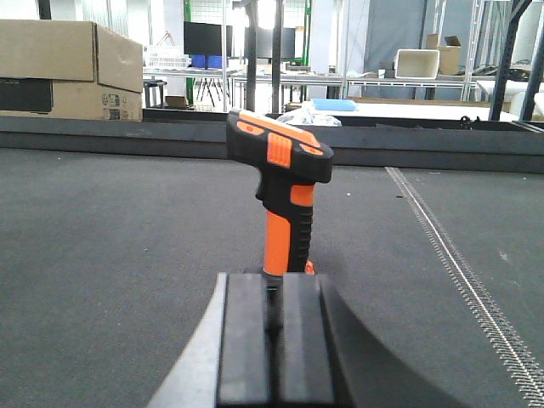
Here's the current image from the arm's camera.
The camera sees the point at <412, 284> at a depth of 18 in.
Looking through the camera, the scanner gun at pixel <284, 199> is about 15 in away.
Weighing the point at <302, 151> against the point at <108, 57> for camera distance, the nearer is the point at <302, 151>.
Seen from the camera, the point at <530, 204> lies further off than the point at <411, 395> by about 26 in.
Judging by eye, the point at <101, 132> is 38 in from the camera.
The point at <362, 391> lies at roughly 3 in from the camera.
